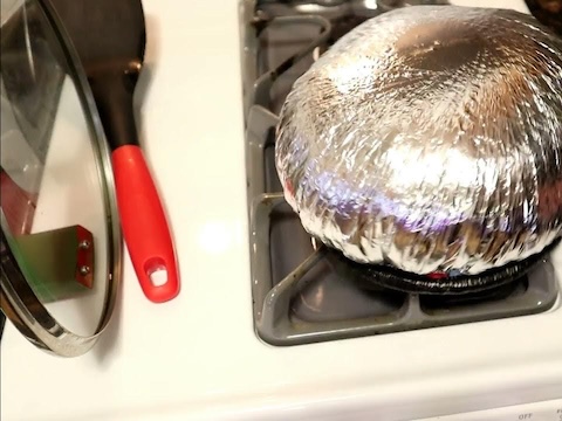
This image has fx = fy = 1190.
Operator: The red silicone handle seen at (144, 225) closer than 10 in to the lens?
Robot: no
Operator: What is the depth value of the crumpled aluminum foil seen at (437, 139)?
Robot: 32 in
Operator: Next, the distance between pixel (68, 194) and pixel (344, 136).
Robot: 10 in
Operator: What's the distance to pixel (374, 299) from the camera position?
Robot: 35 in
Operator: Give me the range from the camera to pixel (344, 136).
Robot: 33 in
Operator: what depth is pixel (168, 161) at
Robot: 38 in
